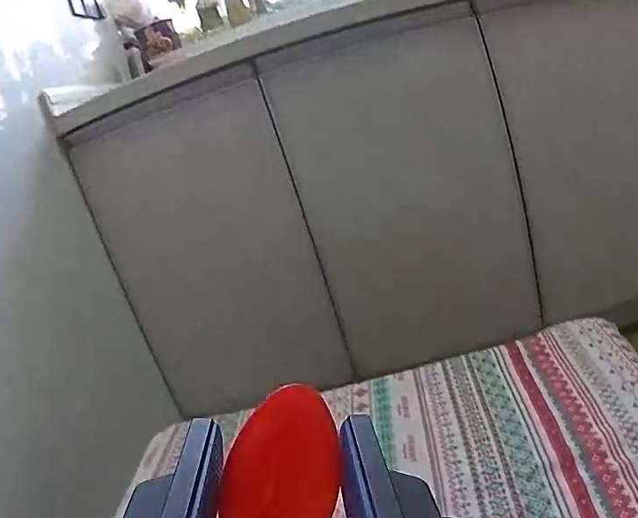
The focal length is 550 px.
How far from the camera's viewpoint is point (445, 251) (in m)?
1.023

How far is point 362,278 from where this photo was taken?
3.436 ft

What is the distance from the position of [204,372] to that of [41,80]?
70.6 cm

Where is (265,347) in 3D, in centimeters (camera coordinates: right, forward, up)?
(-11.0, 110.8, -18.3)

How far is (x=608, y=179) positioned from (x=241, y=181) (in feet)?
2.349

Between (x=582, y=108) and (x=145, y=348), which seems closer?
(x=582, y=108)

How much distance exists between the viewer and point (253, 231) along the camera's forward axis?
102.7 centimetres

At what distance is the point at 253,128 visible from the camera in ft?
3.156

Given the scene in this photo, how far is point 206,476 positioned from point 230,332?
1.025 metres

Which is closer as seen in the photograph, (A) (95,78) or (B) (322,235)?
(B) (322,235)

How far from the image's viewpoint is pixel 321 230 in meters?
1.019

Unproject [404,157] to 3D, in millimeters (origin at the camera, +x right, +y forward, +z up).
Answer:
(155, 969, 184)

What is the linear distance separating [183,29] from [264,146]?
2.435 feet

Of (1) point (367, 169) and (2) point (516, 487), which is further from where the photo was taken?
(1) point (367, 169)

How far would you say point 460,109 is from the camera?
3.069 feet

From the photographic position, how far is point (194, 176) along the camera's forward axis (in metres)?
0.996

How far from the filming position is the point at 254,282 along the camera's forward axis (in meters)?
1.061
